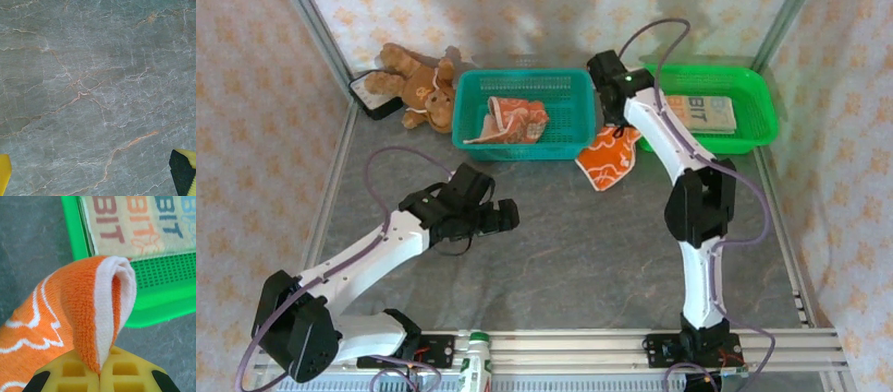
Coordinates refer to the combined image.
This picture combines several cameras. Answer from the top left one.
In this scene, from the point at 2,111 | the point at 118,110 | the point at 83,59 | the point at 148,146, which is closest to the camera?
the point at 2,111

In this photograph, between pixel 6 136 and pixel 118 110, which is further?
pixel 118 110

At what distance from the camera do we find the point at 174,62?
0.254 metres

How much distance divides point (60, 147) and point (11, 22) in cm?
15.4

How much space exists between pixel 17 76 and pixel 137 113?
165 mm

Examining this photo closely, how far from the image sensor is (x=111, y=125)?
0.721 feet

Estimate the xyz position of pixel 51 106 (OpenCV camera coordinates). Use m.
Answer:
(-0.056, 0.011, 0.189)

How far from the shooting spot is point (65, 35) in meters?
0.191

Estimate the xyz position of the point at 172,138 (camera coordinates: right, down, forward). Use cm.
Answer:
(11.8, 6.4, 26.1)

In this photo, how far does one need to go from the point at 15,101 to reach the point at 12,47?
0.196 feet

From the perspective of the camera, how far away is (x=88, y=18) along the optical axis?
0.200 m

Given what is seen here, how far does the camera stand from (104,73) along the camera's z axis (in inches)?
8.36

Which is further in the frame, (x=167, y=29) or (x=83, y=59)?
(x=167, y=29)

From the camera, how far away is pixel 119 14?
0.215 meters

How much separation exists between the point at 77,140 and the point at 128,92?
0.096 metres

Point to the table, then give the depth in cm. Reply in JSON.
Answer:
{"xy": [81, 82], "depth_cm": 20.1}

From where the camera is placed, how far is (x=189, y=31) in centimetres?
26.1

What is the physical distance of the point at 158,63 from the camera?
243 millimetres
